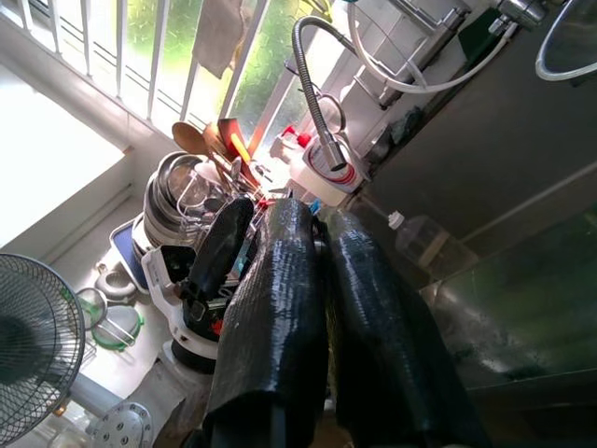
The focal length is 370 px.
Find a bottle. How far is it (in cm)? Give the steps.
Location: (423, 242)
Edge pixels: (414, 262), (441, 228)
Span in pixels = sqrt((441 - 414)^2 + (262 - 228)^2) = 43 px
True span: about 7.6 cm
Distance = focal length * true span / span in pixels = 370 * 7.6 / 43 = 65.4 cm
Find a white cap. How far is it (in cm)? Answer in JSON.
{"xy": [395, 218], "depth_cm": 64.3}
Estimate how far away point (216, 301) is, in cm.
27.0
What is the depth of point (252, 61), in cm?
84.1
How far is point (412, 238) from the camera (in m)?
0.64
